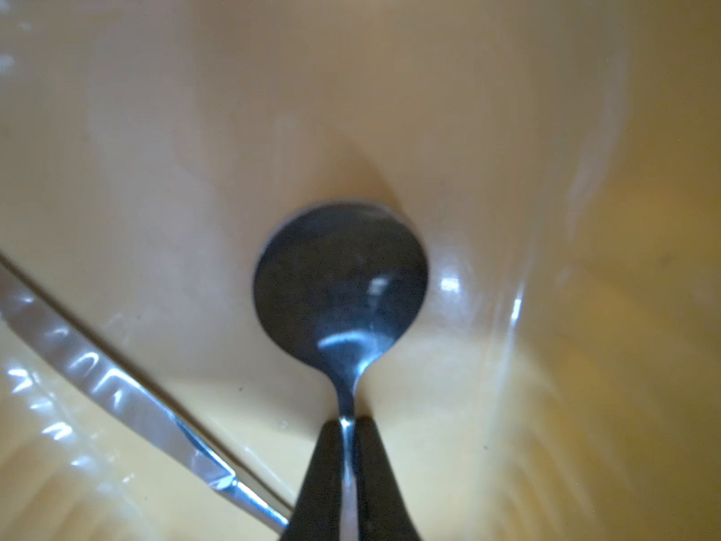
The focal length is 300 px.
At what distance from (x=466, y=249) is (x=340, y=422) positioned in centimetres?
5.7

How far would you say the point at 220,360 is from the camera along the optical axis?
0.255 feet

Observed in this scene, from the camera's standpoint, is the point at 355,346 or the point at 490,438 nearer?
the point at 355,346

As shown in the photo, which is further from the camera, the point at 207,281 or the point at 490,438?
the point at 490,438

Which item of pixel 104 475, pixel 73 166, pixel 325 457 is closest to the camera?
pixel 73 166

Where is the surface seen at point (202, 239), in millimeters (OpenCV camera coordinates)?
(-33, -6, 61)

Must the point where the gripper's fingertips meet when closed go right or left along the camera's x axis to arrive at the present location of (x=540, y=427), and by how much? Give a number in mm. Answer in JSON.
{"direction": "right", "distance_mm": 51}

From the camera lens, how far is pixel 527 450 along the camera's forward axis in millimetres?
86

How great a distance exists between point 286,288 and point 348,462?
5.4 cm

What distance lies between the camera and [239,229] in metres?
0.060

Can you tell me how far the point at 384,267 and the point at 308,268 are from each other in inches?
0.62

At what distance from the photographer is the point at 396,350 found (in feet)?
0.252

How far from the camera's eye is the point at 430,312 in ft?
0.237

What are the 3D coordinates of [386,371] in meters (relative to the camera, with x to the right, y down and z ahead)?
(0.007, 0.025, 0.081)

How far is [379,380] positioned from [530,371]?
37 mm

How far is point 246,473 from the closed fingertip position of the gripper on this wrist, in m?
0.037

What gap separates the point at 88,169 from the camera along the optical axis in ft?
0.181

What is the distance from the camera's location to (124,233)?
61 millimetres

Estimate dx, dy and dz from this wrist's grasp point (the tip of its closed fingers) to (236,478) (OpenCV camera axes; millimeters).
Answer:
(-36, 18, 9)

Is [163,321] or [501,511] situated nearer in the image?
[163,321]

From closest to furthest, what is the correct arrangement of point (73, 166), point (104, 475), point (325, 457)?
point (73, 166) < point (325, 457) < point (104, 475)

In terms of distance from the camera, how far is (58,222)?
0.196 feet

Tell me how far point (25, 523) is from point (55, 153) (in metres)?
0.102

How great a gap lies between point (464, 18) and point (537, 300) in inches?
2.14

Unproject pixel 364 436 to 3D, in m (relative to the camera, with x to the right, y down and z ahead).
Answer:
(0.001, 0.042, 0.084)

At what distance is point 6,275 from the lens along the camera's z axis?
6.4 centimetres

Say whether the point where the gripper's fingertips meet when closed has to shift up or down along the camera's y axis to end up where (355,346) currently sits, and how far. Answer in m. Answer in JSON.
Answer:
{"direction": "up", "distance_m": 0.032}
